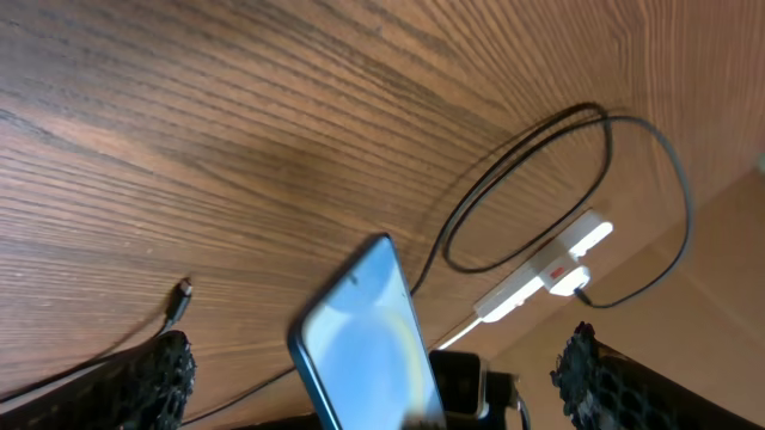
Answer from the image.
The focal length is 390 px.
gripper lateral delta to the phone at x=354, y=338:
Left 0.4 inches.
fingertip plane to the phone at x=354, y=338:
1.6 inches.
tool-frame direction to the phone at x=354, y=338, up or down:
Down.
